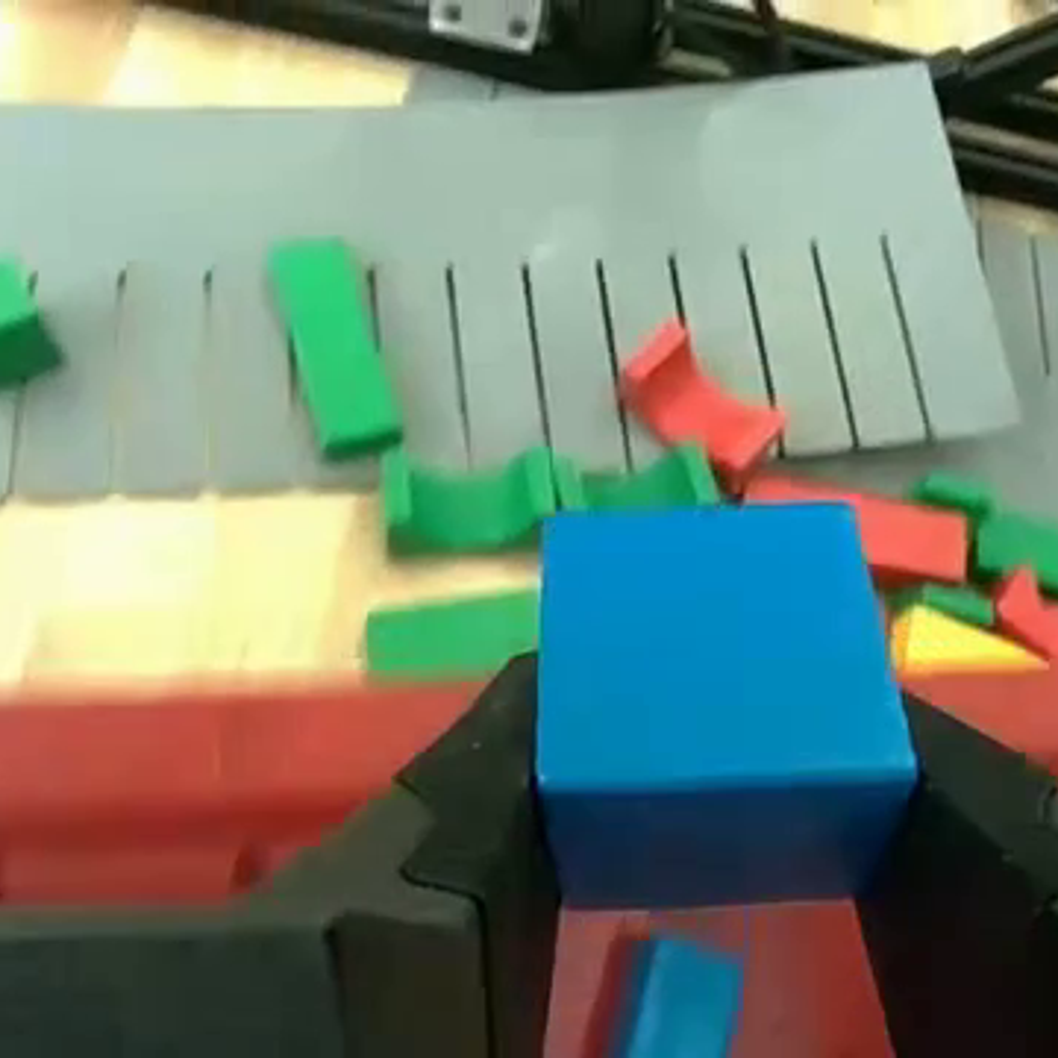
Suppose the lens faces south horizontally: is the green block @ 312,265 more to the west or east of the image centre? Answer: east
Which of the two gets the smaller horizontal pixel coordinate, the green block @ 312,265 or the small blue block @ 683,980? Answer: the green block
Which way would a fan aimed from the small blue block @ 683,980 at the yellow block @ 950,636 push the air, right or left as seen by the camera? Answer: right
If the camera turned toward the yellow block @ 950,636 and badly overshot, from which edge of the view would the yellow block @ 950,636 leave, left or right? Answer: left
